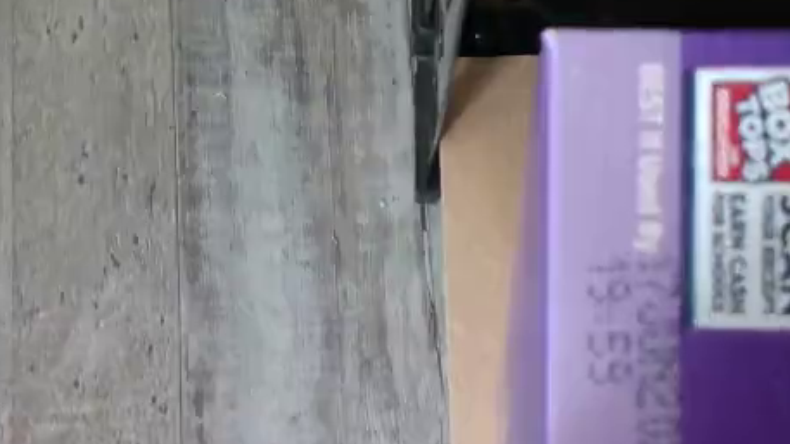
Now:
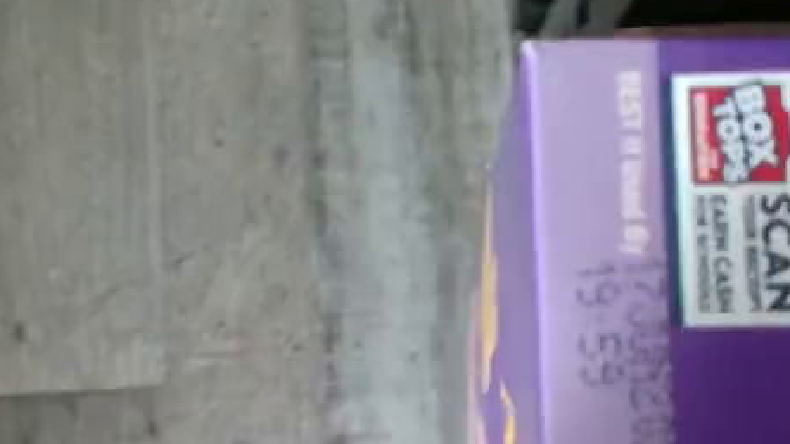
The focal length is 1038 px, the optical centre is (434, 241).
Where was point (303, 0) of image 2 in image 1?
[179, 22]
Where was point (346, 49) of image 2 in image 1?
[227, 75]
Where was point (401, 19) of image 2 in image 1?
[288, 43]
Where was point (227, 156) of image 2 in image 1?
[89, 194]
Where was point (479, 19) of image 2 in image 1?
[375, 44]
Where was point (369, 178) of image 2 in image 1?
[248, 219]
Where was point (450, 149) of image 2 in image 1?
[340, 187]
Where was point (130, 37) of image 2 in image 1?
out of view
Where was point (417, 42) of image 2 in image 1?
[306, 68]
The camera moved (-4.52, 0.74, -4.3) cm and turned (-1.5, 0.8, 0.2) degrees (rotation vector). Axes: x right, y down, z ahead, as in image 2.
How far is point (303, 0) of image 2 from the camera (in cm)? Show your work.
Match in image 1: (179, 22)
Lens distortion: small
Corrected for the turn = (179, 22) rotated by (1.5, -0.8, -0.2) degrees = (161, -6)
Parallax in x = 161 − 303 = -142 px
Pixels from centre = 161 − 434 = -273 px
Depth = (focal length × move right − pixels from centre × move ahead) / parallax = (1038 × (-4.52) − (-273) × (-4.3)) / (-142) = (-4691.76 − 1173.9) / (-142) = -5865.66 / (-142) = 41.3 cm
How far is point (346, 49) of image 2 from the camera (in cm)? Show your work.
Match in image 1: (227, 75)
Lens distortion: small
Corrected for the turn = (227, 75) rotated by (1.5, -0.8, -0.2) degrees = (210, 47)
Parallax in x = 210 − 346 = -136 px
Pixels from centre = 210 − 434 = -224 px
Depth = (focal length × move right − pixels from centre × move ahead) / parallax = (1038 × (-4.52) − (-224) × (-4.3)) / (-136) = (-4691.76 − 963.2) / (-136) = -5654.96 / (-136) = 41.6 cm
